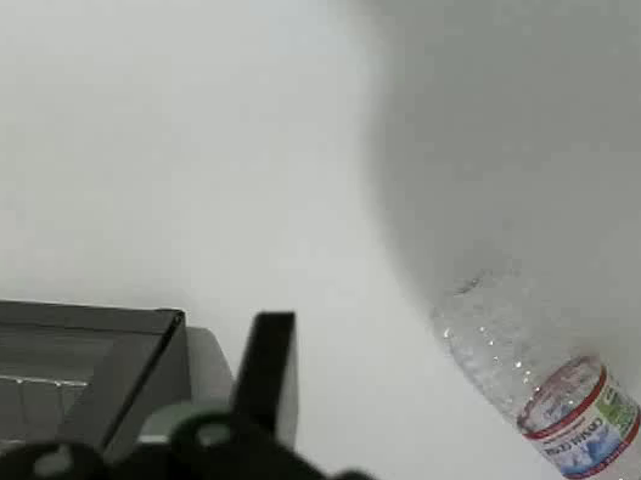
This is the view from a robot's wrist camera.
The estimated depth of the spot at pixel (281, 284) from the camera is 22.7 in.
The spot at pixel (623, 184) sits 20.1 in from the camera.
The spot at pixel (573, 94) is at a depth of 19.7 in.
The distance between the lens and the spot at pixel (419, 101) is 20.4 in.
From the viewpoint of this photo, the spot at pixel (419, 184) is 21.1 in away.
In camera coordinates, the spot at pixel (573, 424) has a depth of 20.3 in.
